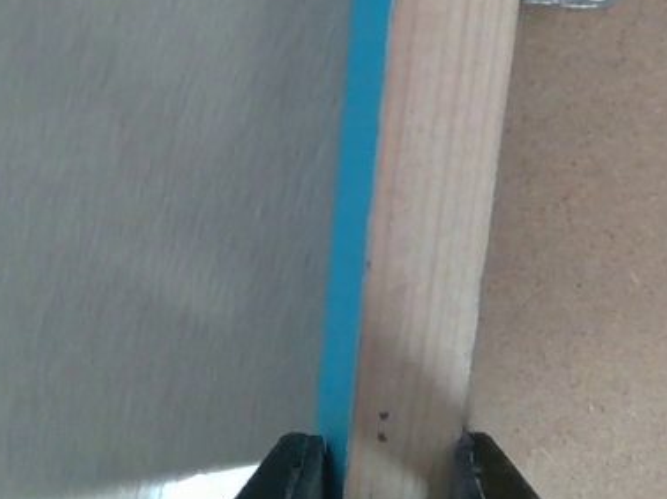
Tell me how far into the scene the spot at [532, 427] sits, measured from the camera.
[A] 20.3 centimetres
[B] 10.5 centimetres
[B]
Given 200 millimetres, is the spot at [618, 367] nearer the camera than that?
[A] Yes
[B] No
[A]
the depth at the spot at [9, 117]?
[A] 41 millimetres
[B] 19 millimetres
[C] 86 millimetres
[C]
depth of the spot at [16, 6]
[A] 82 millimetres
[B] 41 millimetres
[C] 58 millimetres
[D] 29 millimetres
[A]
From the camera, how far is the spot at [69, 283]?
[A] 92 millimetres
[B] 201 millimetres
[A]
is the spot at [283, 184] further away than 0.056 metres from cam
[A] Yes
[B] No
[A]
